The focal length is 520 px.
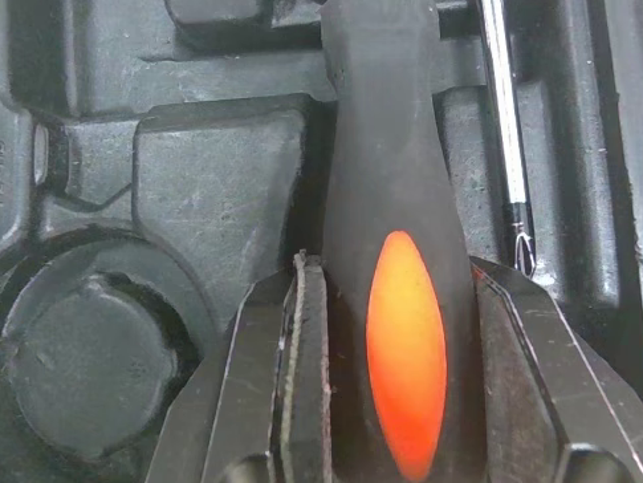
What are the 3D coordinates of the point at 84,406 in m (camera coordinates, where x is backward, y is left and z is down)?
(-0.108, 0.047, 0.033)

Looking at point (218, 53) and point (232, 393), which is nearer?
point (232, 393)

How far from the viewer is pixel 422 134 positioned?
87 millimetres

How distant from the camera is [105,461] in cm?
10.8

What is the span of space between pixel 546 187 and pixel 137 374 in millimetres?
90

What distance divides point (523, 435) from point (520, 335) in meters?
0.013

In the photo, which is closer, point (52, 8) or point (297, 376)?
point (297, 376)

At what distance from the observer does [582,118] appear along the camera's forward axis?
3.82 inches

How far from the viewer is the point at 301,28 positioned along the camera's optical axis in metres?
0.115

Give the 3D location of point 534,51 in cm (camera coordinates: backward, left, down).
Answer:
(-10.6, -4.5, -4.0)

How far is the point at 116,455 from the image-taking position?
0.108 m

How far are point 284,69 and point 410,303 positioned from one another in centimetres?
6.8

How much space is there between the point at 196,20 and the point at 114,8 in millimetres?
29

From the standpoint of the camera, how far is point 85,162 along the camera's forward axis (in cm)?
12.1

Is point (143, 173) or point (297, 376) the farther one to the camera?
point (143, 173)

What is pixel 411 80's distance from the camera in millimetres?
89

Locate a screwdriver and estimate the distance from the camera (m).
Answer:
[399, 296], 0.080 m

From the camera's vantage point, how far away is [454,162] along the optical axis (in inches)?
4.08
